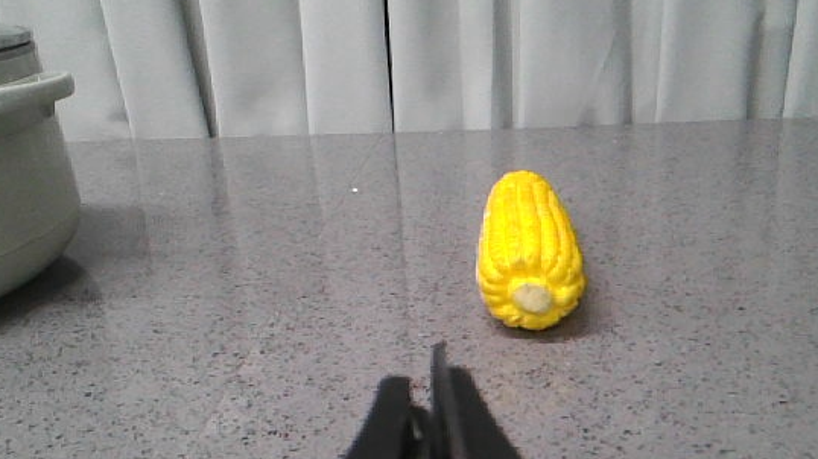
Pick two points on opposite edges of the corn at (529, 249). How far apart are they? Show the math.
Real size ≈ 5.2 cm
Edges: (477, 263), (577, 238)
Size in the image = sqrt((577 - 477)^2 + (263 - 238)^2) = 103 px
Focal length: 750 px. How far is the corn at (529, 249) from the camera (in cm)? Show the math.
Distance = focal length * real size / size in the image = 750 * 5.2 / 103 = 37.9 cm
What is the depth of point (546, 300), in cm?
34.0
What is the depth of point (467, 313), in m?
0.385
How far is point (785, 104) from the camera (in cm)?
74.1
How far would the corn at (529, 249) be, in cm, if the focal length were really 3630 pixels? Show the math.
Distance = focal length * real size / size in the image = 3630 * 5.2 / 103 = 183.3 cm
